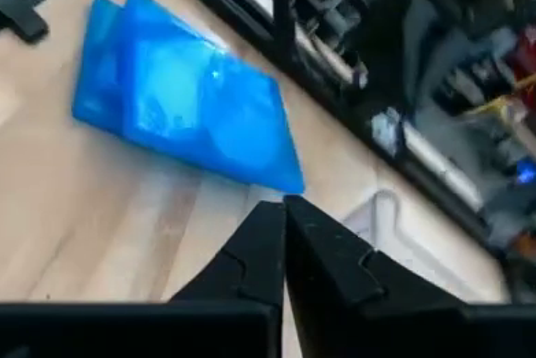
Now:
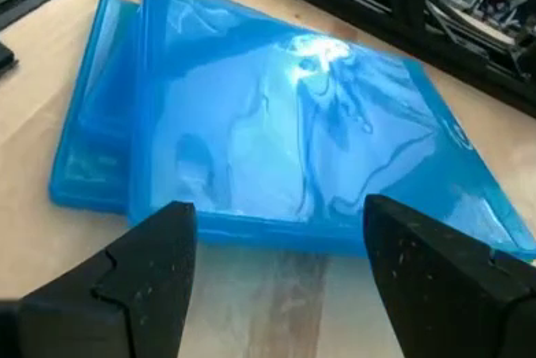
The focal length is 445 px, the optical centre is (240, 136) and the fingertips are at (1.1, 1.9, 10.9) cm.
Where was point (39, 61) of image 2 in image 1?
[59, 30]
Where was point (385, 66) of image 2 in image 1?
[257, 81]
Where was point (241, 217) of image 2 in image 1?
[172, 140]
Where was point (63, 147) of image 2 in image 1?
[80, 87]
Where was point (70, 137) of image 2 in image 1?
[83, 82]
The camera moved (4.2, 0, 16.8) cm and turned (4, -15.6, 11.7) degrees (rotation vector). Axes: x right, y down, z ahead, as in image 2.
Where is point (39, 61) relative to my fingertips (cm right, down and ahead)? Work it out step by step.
Same point in image 1: (59, 30)
Lens distortion: small
Without the rotation = (59, 30) rotated by (-4, 15.6, -11.7) degrees = (177, 92)
Shift in x = 177 - 39 = 138 px
Pixels from centre = 177 - 240 = -63 px
Depth = (focal length · move right - pixels from centre · move ahead) / shift = (445 · 4.2 - (-63) · 16.8) / 138 = (1869 - (-1058.4)) / 138 = 2927.4 / 138 = 21.2 cm
Right of the camera = (x - centre x) · depth / focal length = (39 - 240) · 21.2 / 445 = -9.6 cm
Down from the camera = (y - centre y) · depth / focal length = (61 - 136) · 21.2 / 445 = -3.6 cm
From the fingertips = (right, down, depth) - fingertips = (-9.6, -3.6, 21.2) - (1.1, 1.9, 10.9) = (-10.7, -5.5, 10.3) cm
Would the fingertips close on that exact spot? no
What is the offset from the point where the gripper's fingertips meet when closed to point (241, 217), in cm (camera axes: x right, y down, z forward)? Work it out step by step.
Same point in image 1: (172, 140)
Lens distortion: small
Without the rotation = (172, 140) rotated by (-4, 15.6, -11.7) degrees = (299, 172)
Shift in x = 299 - 241 = 58 px
Pixels from centre = 299 - 240 = 59 px
Depth = (focal length · move right - pixels from centre · move ahead) / shift = (445 · 4.2 - 59 · 16.8) / 58 = (1869 - 991.2) / 58 = 877.8 / 58 = 15.1 cm
Right of the camera = (x - centre x) · depth / focal length = (241 - 240) · 15.1 / 445 = 0.0 cm
Down from the camera = (y - centre y) · depth / focal length = (217 - 136) · 15.1 / 445 = 2.7 cm
From the fingertips = (right, down, depth) - fingertips = (0.0, 2.7, 15.1) - (1.1, 1.9, 10.9) = (-1.1, 0.8, 4.2) cm
Would the fingertips close on that exact spot? no
